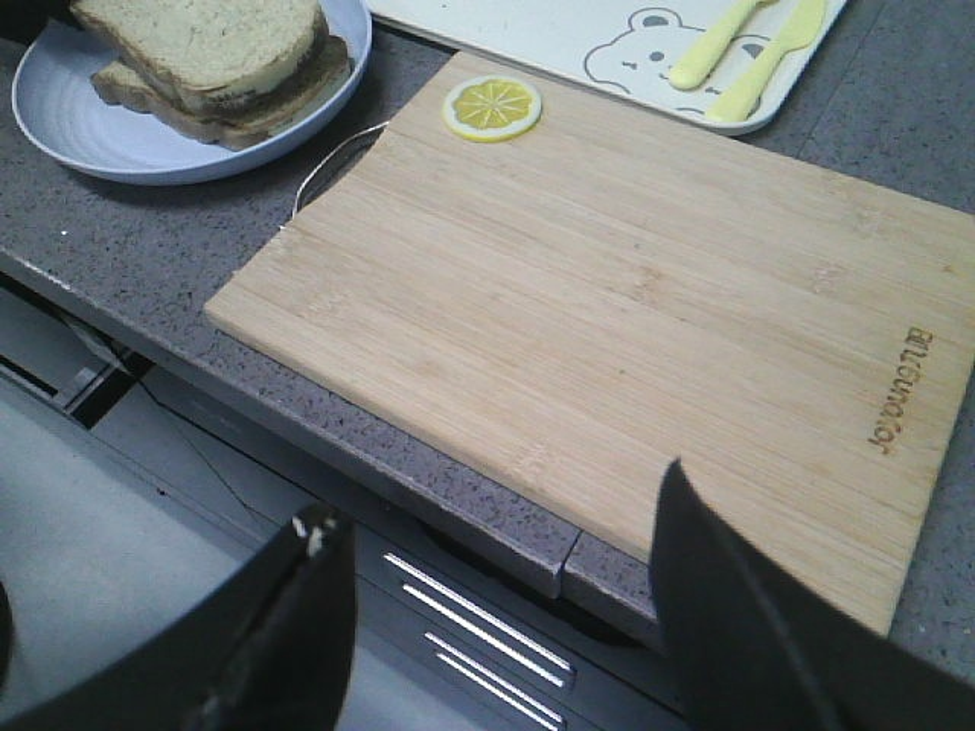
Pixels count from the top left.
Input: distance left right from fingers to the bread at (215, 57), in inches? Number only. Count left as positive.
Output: 6
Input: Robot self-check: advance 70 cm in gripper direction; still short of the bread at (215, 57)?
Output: no
